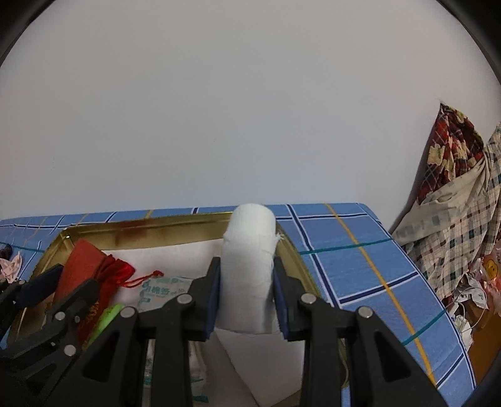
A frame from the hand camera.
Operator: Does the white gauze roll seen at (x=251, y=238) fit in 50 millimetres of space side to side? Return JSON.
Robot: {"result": true}
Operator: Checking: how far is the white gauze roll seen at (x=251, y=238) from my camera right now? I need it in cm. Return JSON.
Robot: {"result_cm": 11.3}
